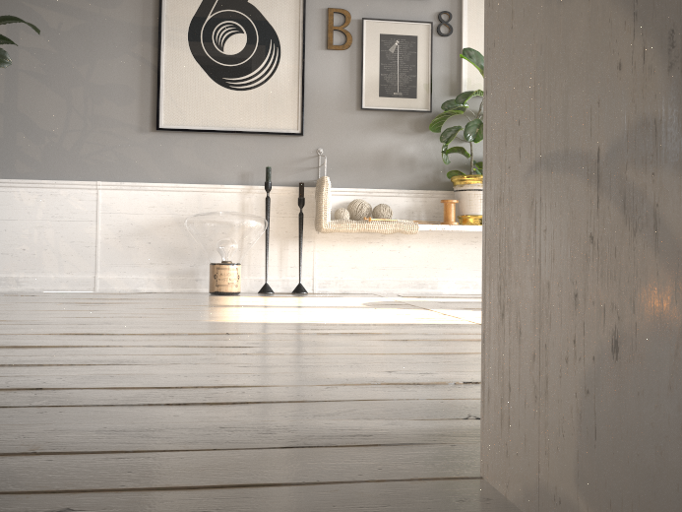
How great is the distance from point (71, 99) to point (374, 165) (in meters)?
1.71

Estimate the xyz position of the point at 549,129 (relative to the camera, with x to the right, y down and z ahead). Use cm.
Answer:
(18, -11, 73)

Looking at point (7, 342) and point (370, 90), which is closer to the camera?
point (7, 342)

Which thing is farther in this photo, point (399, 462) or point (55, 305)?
point (55, 305)

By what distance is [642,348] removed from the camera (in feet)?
1.87

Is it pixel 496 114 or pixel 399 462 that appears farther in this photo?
pixel 399 462

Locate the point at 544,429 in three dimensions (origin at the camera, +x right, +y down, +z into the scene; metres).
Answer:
(0.17, 0.15, 0.74)

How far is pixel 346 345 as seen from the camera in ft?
7.21

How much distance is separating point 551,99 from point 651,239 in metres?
0.21

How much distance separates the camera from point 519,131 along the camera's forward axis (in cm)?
81

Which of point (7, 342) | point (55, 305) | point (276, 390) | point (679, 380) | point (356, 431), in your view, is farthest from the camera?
point (55, 305)

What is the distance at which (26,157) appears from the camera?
4.71 m

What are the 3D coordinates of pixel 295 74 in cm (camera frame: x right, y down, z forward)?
(-26, -103, 489)

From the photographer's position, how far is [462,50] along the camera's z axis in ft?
16.5

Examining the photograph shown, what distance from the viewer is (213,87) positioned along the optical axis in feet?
15.8

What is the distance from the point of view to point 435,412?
50.3 inches

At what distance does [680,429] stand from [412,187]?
178 inches

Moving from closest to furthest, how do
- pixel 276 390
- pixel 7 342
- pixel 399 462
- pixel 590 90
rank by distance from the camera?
pixel 590 90 < pixel 399 462 < pixel 276 390 < pixel 7 342

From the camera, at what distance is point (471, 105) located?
506 cm

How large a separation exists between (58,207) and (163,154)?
24.7 inches

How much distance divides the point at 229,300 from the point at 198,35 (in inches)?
64.7

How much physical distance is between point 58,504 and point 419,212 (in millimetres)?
4294

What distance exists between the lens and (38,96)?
4.72 m
